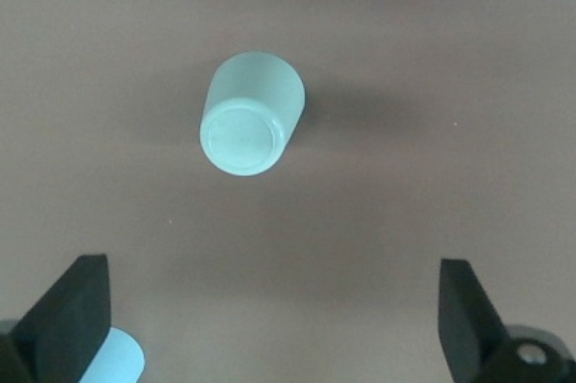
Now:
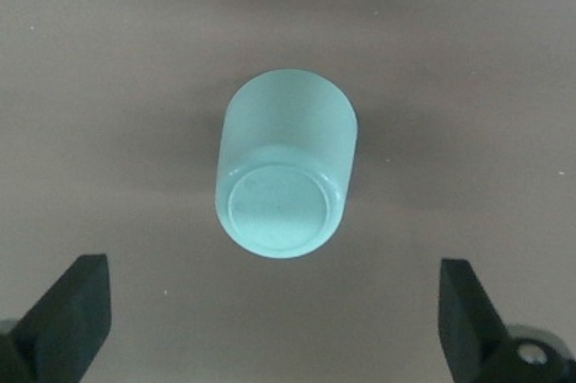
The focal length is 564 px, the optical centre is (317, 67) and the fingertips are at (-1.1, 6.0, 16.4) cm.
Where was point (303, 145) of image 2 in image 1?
[259, 98]
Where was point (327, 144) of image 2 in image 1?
[277, 98]
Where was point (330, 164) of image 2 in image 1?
[277, 112]
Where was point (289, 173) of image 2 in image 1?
[248, 116]
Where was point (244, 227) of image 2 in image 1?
[219, 152]
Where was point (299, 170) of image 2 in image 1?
[255, 114]
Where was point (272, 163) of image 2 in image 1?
[237, 109]
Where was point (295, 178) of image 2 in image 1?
[253, 120]
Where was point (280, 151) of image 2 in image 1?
[243, 102]
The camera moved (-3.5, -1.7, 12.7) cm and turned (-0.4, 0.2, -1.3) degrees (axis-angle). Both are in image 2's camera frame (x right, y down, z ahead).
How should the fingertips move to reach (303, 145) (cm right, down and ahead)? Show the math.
In image 1: (259, 98)
Lens distortion: small
Corrected for the turn = (259, 98) rotated by (0.4, -0.2, 1.3) degrees = (256, 93)
Disparity in y = 93 - 145 = -52 px
Pixels from centre = 93 - 67 = 26 px
Depth = (focal length × move down - pixels from centre × move ahead) / disparity = (564 × (-1.7) - 26 × 12.7) / (-52) = (-958.8 - 330.2) / (-52) = -1289 / (-52) = 24.8 cm
Right of the camera = (x - centre x) × depth / focal length = (303 - 317) × 24.8 / 564 = -0.6 cm
Down from the camera = (y - centre y) × depth / focal length = (145 - 67) × 24.8 / 564 = 3.4 cm
Offset = (right, down, depth) - fingertips = (-0.6, 3.4, 24.8) - (-1.1, 6.0, 16.4) = (0.5, -2.6, 8.4) cm
Between the fingers? no
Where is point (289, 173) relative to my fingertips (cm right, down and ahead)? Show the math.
In image 1: (248, 116)
Lens distortion: small
Corrected for the turn = (248, 116) rotated by (0.4, -0.2, 1.3) degrees = (245, 110)
Disparity in y = 110 - 173 = -63 px
Pixels from centre = 110 - 67 = 43 px
Depth = (focal length × move down - pixels from centre × move ahead) / disparity = (564 × (-1.7) - 43 × 12.7) / (-63) = (-958.8 - 546.1) / (-63) = -1504.9 / (-63) = 23.9 cm
Right of the camera = (x - centre x) × depth / focal length = (289 - 317) × 23.9 / 564 = -1.2 cm
Down from the camera = (y - centre y) × depth / focal length = (173 - 67) × 23.9 / 564 = 4.5 cm
Offset = (right, down, depth) - fingertips = (-1.2, 4.5, 23.9) - (-1.1, 6.0, 16.4) = (-0.1, -1.5, 7.5) cm
Between the fingers? no
